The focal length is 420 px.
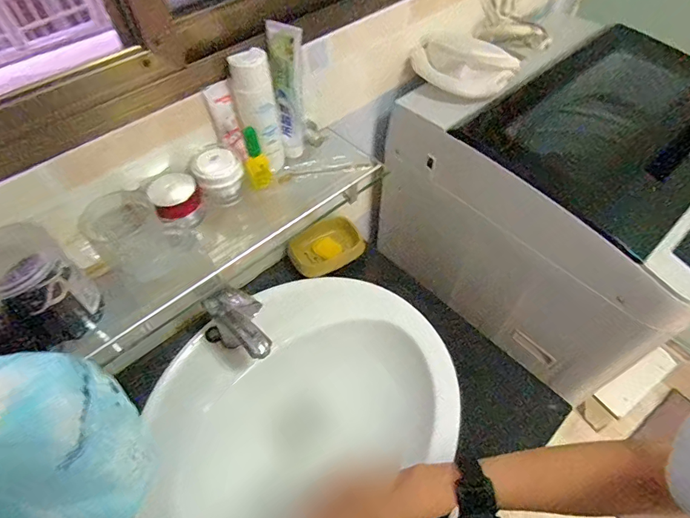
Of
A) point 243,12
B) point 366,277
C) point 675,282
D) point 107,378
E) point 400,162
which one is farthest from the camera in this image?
point 366,277

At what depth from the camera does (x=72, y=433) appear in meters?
0.324

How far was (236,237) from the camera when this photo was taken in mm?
673

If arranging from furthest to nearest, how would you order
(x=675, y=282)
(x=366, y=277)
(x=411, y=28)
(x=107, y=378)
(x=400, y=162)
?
(x=366, y=277) → (x=400, y=162) → (x=411, y=28) → (x=675, y=282) → (x=107, y=378)

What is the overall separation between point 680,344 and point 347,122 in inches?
55.75

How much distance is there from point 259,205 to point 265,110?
0.149 metres

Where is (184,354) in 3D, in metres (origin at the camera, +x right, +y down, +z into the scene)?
(-0.279, 0.165, 0.719)

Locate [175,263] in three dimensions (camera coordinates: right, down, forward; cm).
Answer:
(-24.2, 0.6, 59.1)

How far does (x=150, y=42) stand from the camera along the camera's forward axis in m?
0.466

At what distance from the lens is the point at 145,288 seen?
1.927ft

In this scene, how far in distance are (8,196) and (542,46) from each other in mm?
955

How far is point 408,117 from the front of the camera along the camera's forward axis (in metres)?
0.766

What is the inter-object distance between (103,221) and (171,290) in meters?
0.162

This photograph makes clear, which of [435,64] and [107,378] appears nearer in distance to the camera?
[107,378]

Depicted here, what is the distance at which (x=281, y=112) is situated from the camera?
60.9cm

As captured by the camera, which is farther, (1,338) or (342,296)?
(342,296)

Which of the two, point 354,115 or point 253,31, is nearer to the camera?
point 253,31

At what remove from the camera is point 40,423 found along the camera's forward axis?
31.3cm

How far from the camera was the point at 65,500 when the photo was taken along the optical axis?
32.2cm

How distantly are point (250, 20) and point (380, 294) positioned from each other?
50.3cm

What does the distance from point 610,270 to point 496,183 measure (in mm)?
212

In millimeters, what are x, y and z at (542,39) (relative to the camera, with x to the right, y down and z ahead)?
(410, -454, 865)

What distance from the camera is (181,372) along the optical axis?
700 mm
